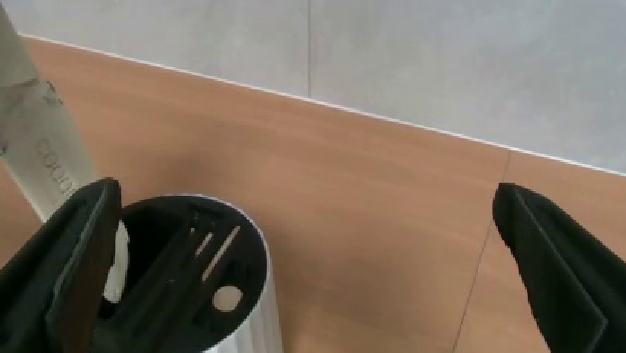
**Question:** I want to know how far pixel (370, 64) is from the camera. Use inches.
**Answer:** 28.6 in

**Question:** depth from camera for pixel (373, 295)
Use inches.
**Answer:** 22.4 in

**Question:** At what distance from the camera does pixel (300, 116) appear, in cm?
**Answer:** 79.4 cm

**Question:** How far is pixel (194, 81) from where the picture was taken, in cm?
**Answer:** 87.3 cm

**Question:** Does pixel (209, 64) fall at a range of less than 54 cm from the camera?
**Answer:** no

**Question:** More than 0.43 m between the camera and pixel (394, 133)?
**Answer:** yes

